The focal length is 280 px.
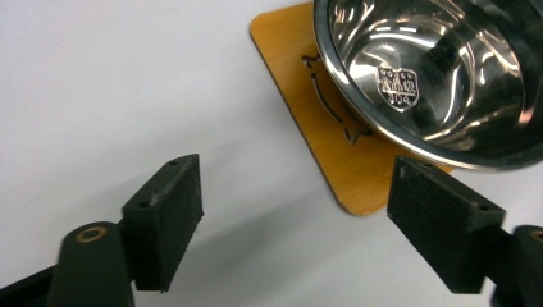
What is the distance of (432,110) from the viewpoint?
0.565ft

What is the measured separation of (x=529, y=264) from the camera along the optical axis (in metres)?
0.055

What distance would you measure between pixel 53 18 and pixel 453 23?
0.244 metres

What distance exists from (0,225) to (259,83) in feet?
0.480

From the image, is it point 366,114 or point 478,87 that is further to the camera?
point 478,87

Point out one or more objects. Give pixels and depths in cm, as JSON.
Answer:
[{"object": "wooden coaster", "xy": [333, 137], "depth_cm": 15.9}, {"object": "steel bowl", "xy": [434, 70], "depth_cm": 17.5}]

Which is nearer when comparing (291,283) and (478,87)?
(291,283)

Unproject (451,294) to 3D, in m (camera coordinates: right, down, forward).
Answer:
(0.094, 0.074, 0.144)

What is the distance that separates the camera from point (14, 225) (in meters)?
0.129

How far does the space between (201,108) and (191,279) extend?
90 mm

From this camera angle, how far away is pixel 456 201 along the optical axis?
2.80 inches

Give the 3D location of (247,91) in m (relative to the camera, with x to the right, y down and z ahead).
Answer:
(-0.014, -0.037, 0.166)

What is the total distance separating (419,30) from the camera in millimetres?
176

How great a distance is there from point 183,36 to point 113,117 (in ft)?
0.215

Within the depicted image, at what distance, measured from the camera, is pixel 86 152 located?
143mm

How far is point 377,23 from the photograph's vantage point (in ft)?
0.570

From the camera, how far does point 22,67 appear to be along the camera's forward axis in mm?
153

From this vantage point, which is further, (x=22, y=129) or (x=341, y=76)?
(x=22, y=129)
